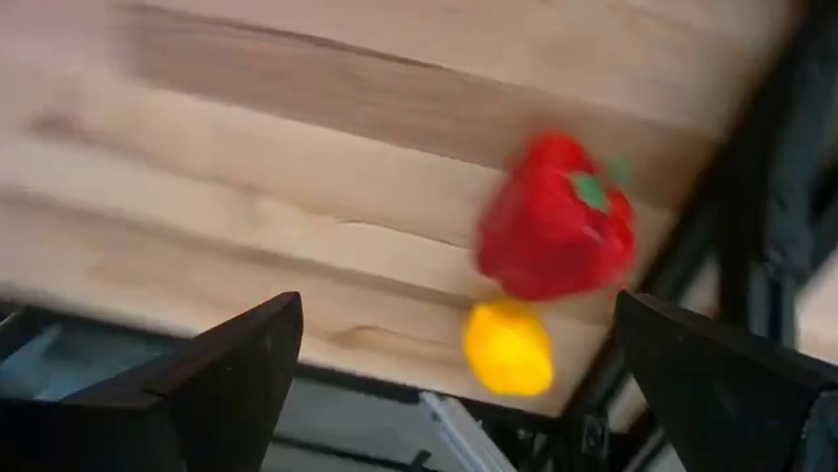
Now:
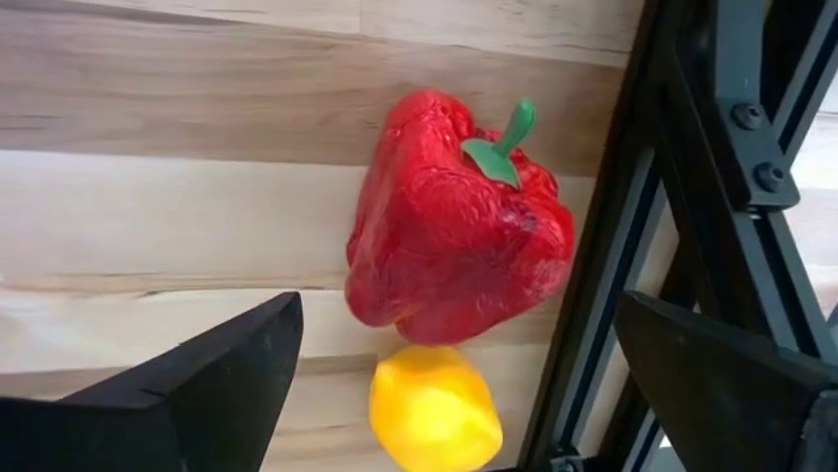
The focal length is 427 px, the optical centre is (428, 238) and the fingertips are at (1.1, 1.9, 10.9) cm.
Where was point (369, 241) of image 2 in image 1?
[498, 224]
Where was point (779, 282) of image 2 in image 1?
[773, 323]
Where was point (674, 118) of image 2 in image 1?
[738, 190]
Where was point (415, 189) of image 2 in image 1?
[534, 198]
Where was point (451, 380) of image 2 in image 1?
[525, 328]
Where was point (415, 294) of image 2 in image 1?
[517, 262]
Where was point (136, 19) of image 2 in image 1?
[392, 60]
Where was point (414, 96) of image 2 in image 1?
[548, 136]
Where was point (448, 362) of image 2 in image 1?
[527, 316]
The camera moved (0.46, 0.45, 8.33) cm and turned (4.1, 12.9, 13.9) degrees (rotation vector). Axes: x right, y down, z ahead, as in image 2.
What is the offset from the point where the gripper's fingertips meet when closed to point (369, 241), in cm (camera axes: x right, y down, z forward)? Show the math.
Same point in image 1: (498, 224)
Lens distortion: small
Corrected for the turn = (498, 224) rotated by (-4.1, -12.9, -13.9) degrees = (400, 250)
Disparity in x = 400 - 369 = 31 px
Pixels from centre = 400 - 428 = -28 px
Depth = (focal length * move right - pixels from centre * move ahead) / disparity = (427 * 0.46 - (-28) * 8.33) / 31 = (196.42 - (-233.24)) / 31 = 429.66 / 31 = 13.9 cm
Right of the camera = (x - centre x) * depth / focal length = (369 - 428) * 13.9 / 427 = -1.9 cm
Down from the camera = (y - centre y) * depth / focal length = (241 - 238) * 13.9 / 427 = 0.1 cm
Offset = (right, down, depth) - fingertips = (-1.9, 0.1, 13.9) - (1.1, 1.9, 10.9) = (-3.0, -1.8, 3.0) cm
If I closed now, would that point be between the fingertips? no
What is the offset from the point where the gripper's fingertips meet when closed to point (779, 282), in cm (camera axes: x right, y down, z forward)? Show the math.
Same point in image 1: (773, 323)
Lens distortion: small
Corrected for the turn = (773, 323) rotated by (-4.1, -12.9, -13.9) degrees = (651, 277)
Disparity in x = 651 - 779 = -128 px
Pixels from centre = 651 - 428 = 223 px
Depth = (focal length * move right - pixels from centre * move ahead) / disparity = (427 * 0.46 - 223 * 8.33) / (-128) = (196.42 - 1857.59) / (-128) = -1661.17 / (-128) = 13.0 cm
Right of the camera = (x - centre x) * depth / focal length = (779 - 428) * 13.0 / 427 = 10.7 cm
Down from the camera = (y - centre y) * depth / focal length = (282 - 238) * 13.0 / 427 = 1.3 cm
Offset = (right, down, depth) - fingertips = (10.7, 1.3, 13.0) - (1.1, 1.9, 10.9) = (9.6, -0.6, 2.1) cm
If I closed now, would that point be between the fingertips? no
